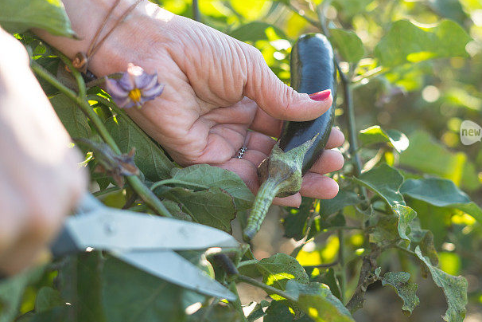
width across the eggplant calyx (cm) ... 2.4
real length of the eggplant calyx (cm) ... 7.0
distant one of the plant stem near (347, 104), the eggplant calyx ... plant stem
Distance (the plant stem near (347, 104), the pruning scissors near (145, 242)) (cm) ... 21.4
